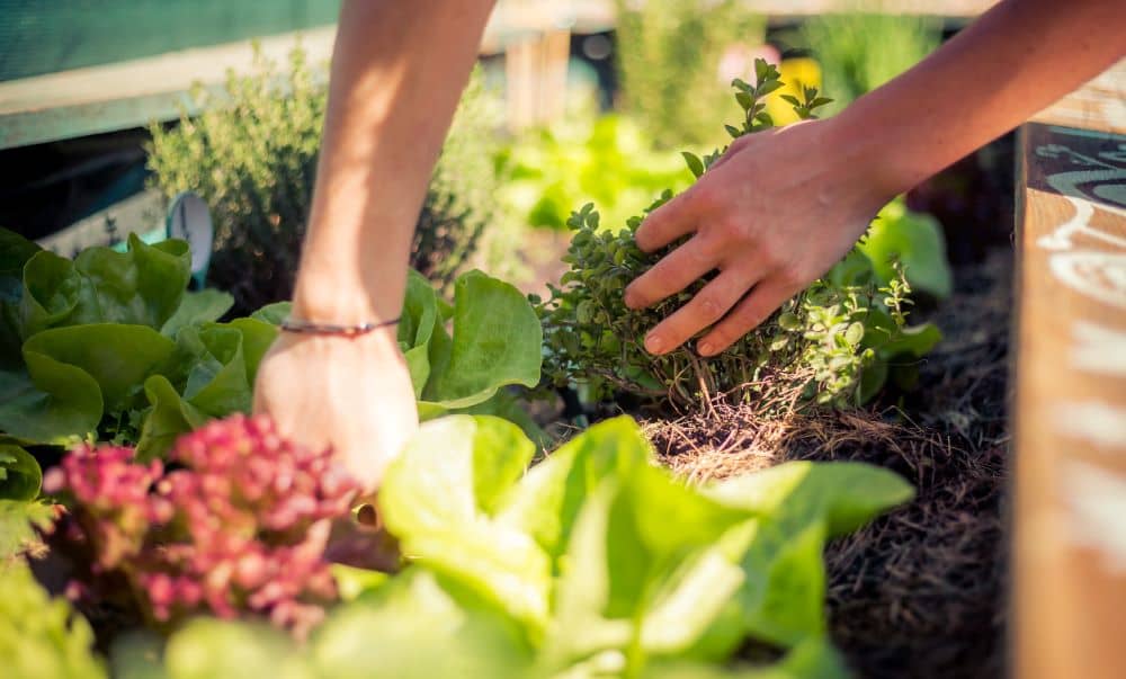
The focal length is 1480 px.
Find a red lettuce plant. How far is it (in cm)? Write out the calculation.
Pixel: (213, 523)
Edge pixels: (46, 489), (325, 538)
Apparent size = sqrt((325 - 46)^2 + (538 - 489)^2) = 283 px
Physical size ≈ 13.2 cm
Distance = focal length * physical size / apparent size = 1480 * 13.2 / 283 = 69.0 cm
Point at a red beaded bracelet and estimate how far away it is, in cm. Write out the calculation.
Pixel: (332, 328)
Edge pixels: (279, 327), (398, 322)
Apparent size = sqrt((398 - 279)^2 + (327 - 322)^2) = 119 px
Physical size ≈ 6.2 cm
Distance = focal length * physical size / apparent size = 1480 * 6.2 / 119 = 77.1 cm
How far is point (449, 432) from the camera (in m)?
0.76
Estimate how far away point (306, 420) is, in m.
0.76
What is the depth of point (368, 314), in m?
0.78
